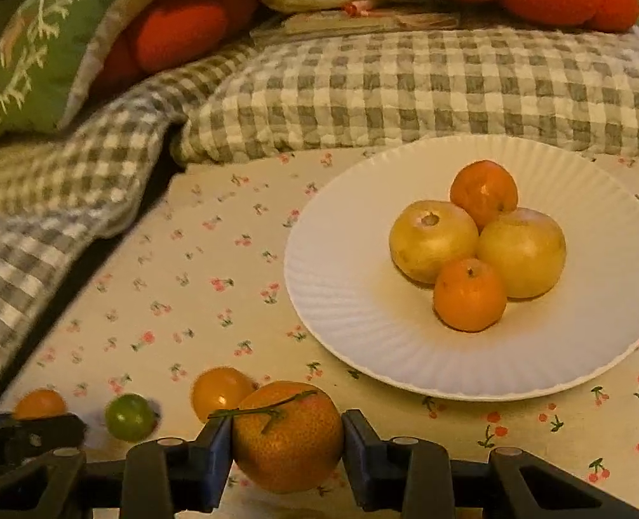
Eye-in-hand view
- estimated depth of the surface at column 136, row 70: 56.3 cm.
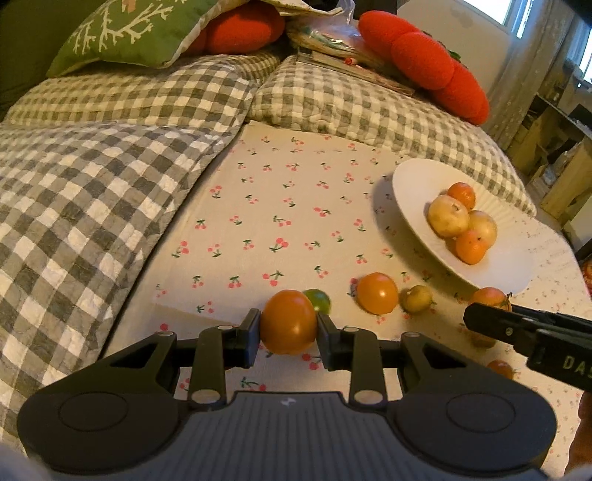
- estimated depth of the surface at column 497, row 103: 147.6 cm.
